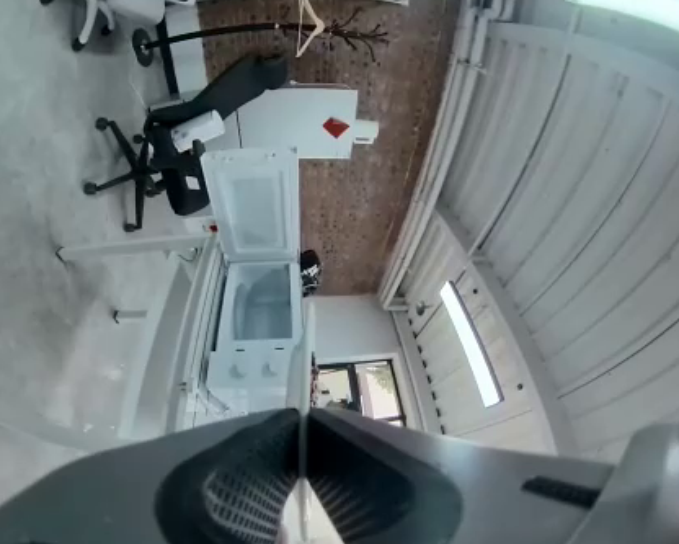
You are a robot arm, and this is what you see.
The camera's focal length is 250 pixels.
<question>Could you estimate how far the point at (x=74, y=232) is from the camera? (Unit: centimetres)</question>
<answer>approx. 67.8 cm</answer>
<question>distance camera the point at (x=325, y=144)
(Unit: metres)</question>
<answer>approx. 1.655 m</answer>
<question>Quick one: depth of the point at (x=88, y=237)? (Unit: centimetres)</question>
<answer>approx. 77.1 cm</answer>
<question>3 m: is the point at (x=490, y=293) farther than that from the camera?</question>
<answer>no</answer>
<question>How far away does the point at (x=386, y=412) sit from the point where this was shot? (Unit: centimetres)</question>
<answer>approx. 298.8 cm</answer>
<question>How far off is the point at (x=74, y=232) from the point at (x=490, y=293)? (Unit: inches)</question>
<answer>approx. 103.1 in</answer>
